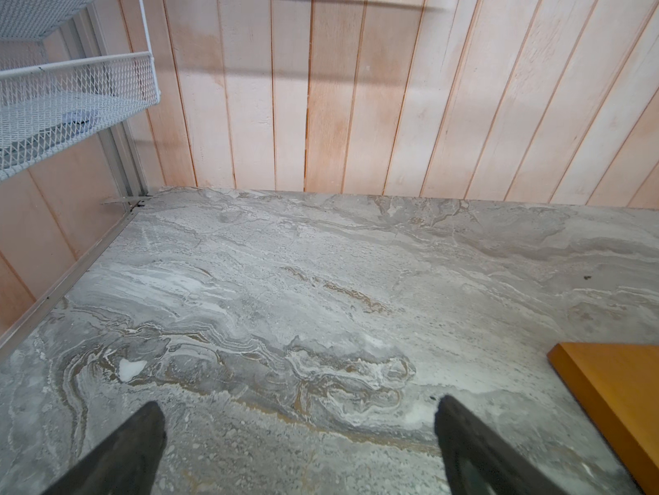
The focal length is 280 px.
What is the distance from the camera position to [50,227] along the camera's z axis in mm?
294

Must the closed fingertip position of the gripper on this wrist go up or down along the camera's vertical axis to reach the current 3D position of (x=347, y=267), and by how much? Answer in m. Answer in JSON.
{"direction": "up", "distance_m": 0.030}

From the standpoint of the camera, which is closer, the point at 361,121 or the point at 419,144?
the point at 361,121

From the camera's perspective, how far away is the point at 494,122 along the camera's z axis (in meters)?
0.441

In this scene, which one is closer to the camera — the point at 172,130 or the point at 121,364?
the point at 121,364

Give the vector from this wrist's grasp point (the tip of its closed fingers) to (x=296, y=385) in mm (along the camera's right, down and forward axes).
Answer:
(-15, 45, 112)

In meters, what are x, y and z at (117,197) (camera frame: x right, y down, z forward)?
(-0.312, -0.069, 0.377)

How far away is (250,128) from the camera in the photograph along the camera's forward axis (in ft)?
1.304

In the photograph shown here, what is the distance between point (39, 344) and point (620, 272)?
598 millimetres

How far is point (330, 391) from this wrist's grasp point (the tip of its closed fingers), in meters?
0.122

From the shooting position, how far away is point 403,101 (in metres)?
0.408

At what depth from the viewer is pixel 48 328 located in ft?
0.697

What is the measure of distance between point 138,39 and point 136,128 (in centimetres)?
10.4

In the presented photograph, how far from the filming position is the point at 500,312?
0.288 meters

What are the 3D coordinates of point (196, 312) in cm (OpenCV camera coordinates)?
(-12.4, 5.6, 24.4)

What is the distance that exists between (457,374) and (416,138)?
32.5 centimetres

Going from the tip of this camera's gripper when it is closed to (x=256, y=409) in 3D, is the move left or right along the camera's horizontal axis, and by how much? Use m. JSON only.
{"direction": "left", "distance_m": 0.042}

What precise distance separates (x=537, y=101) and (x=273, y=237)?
0.418 metres

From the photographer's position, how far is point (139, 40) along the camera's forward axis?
12.78 inches

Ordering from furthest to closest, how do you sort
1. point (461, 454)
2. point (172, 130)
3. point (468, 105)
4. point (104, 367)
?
point (468, 105), point (172, 130), point (104, 367), point (461, 454)

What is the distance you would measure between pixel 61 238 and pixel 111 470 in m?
0.377

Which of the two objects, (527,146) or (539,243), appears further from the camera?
(527,146)

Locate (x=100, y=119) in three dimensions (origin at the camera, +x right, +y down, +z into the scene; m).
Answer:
(-0.206, -0.108, 0.230)

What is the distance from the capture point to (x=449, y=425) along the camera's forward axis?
8.9 cm

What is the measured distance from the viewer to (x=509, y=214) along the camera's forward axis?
17.49 inches

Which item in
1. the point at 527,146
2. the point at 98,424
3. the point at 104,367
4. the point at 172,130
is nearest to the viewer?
the point at 98,424

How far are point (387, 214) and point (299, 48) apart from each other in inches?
9.24
